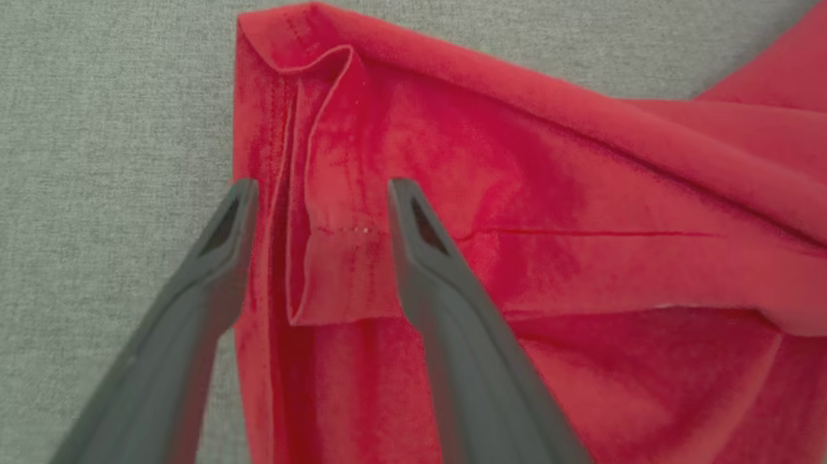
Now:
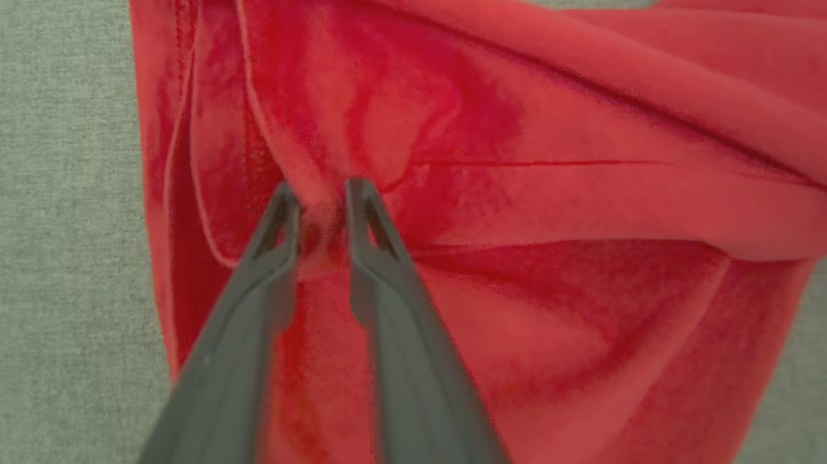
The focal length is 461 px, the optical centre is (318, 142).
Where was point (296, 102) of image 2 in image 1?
[379, 171]
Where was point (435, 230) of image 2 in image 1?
[504, 295]
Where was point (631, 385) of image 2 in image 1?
[695, 459]
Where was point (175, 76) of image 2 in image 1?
[269, 142]
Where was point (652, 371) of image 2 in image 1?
[714, 445]
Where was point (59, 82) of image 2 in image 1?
[156, 141]
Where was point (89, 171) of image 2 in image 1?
[180, 224]
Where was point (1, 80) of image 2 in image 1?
[103, 136]
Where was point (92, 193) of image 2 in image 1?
[181, 245]
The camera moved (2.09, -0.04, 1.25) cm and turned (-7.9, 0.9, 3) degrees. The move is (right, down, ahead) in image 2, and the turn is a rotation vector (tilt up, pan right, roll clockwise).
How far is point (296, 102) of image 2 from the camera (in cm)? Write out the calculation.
Same point in image 1: (379, 171)
Lens distortion: small
With the camera's turn undone = (379, 171) rotated by (7.9, -0.9, -3) degrees = (371, 104)
Disparity in x = 371 − 296 = 75 px
Pixels from centre = 371 − 318 = 53 px
Depth = (focal length × move right − pixels from centre × move ahead) / disparity = (461 × 2.09 − 53 × 1.25) / 75 = (963.49 − 66.25) / 75 = 897.24 / 75 = 12.0 cm
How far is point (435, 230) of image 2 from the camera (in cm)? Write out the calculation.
Same point in image 1: (504, 295)
Lens distortion: small
With the camera's turn undone = (504, 295) rotated by (7.9, -0.9, -3) degrees = (495, 217)
Disparity in x = 495 − 435 = 60 px
Pixels from centre = 495 − 318 = 177 px
Depth = (focal length × move right − pixels from centre × move ahead) / disparity = (461 × 2.09 − 177 × 1.25) / 60 = (963.49 − 221.25) / 60 = 742.24 / 60 = 12.4 cm
